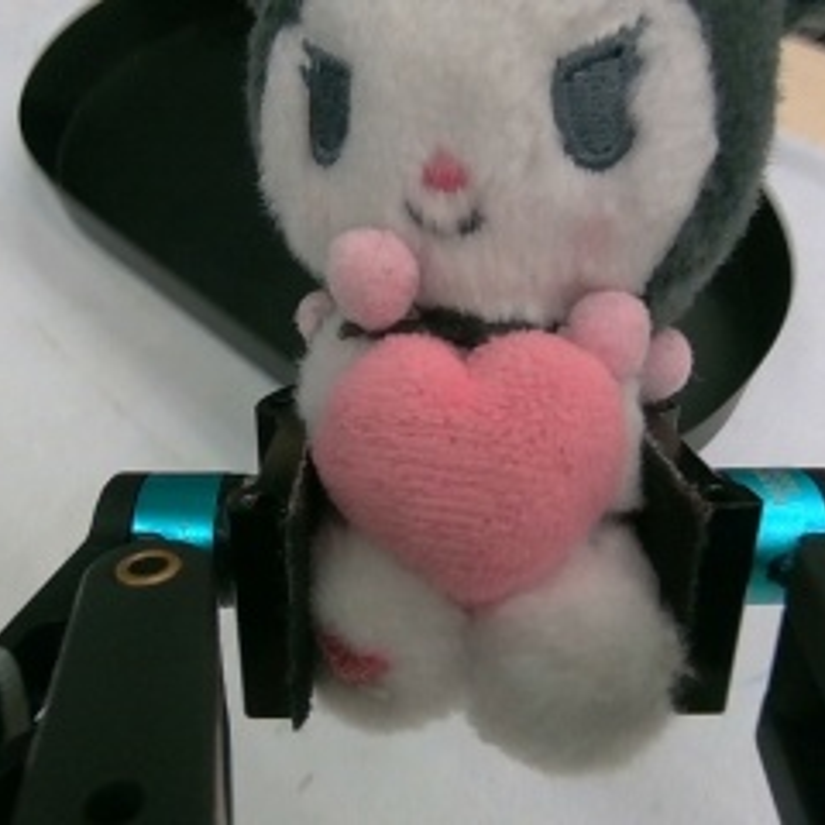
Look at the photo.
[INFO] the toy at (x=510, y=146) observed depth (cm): 6.7
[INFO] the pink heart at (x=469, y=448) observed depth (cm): 6.9
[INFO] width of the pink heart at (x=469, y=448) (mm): 28
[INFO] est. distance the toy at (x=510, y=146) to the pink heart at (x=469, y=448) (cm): 2.8
